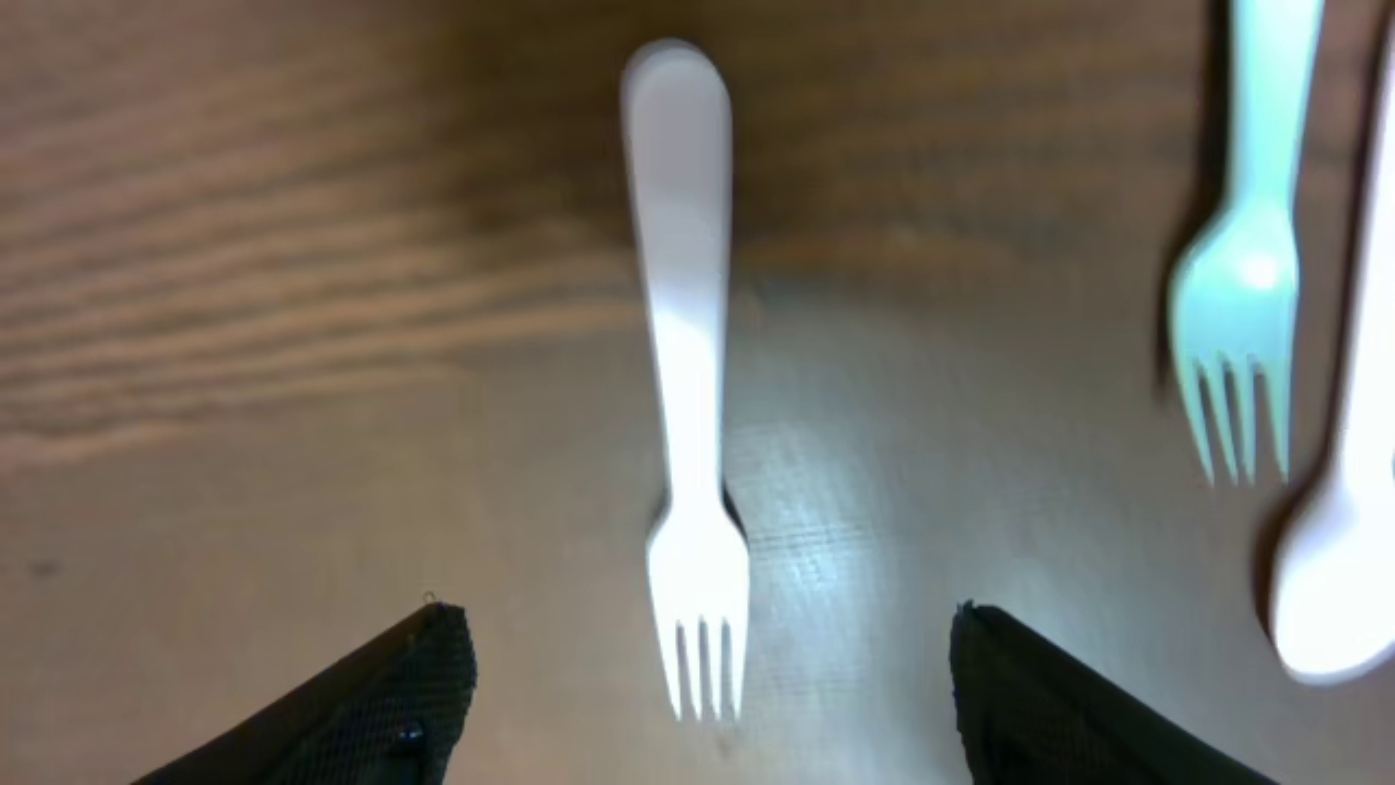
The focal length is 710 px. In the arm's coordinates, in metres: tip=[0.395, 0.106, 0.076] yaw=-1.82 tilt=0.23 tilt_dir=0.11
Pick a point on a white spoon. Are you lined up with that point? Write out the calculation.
White spoon: at (1335, 563)
Where the gripper would land: (727, 445)
Gap right in the image ~ 0.147 m
Gap up in the image ~ -0.023 m
Image right, in the arm's axes = (cos(yaw), sin(yaw)) = (cos(-1.82), sin(-1.82)) = (-0.247, -0.969)
Image up, in the arm's axes = (-sin(yaw), cos(yaw)) = (0.969, -0.247)
Move = gap right * image right + gap up * image up = 0.147 * (-0.247, -0.969) + (-0.023) * (0.969, -0.247) = (-0.059, -0.137) m
New position = tip + move = (0.395, 0.106) + (-0.059, -0.137) = (0.336, -0.031) m
Distance to move = sqrt((-0.059)**2 + (-0.137)**2) = 0.149 m
Lined up (within 0.02 m)? 0.149 >= 0.02, so no
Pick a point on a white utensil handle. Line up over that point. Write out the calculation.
White utensil handle: at (676, 90)
Where the gripper would land: (727, 445)
Gap right in the image ~ -0.013 m
Gap up in the image ~ 0.083 m
Image right, in the arm's axes = (cos(yaw), sin(yaw)) = (cos(-1.82), sin(-1.82)) = (-0.247, -0.969)
Image up, in the arm's axes = (-sin(yaw), cos(yaw)) = (0.969, -0.247)
Move = gap right * image right + gap up * image up = -0.013 * (-0.247, -0.969) + 0.083 * (0.969, -0.247) = (0.084, -0.008) m
New position = tip + move = (0.395, 0.106) + (0.084, -0.008) = (0.479, 0.098) m
Distance to move = sqrt(0.084**2 + (-0.008)**2) = 0.084 m
Already lined up (within 0.02 m)? 0.084 >= 0.02, so no
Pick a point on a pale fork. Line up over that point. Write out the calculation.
Pale fork: at (1232, 297)
Where the gripper would land: (727, 445)
Gap right in the image ~ 0.112 m
Gap up in the image ~ 0.040 m
Image right, in the arm's axes = (cos(yaw), sin(yaw)) = (cos(-1.82), sin(-1.82)) = (-0.247, -0.969)
Image up, in the arm's axes = (-sin(yaw), cos(yaw)) = (0.969, -0.247)
Move = gap right * image right + gap up * image up = 0.112 * (-0.247, -0.969) + 0.040 * (0.969, -0.247) = (0.011, -0.118) m
New position = tip + move = (0.395, 0.106) + (0.011, -0.118) = (0.406, -0.012) m
Distance to move = sqrt(0.011**2 + (-0.118)**2) = 0.119 m
Already lined up (within 0.02 m)? 0.119 >= 0.02, so no
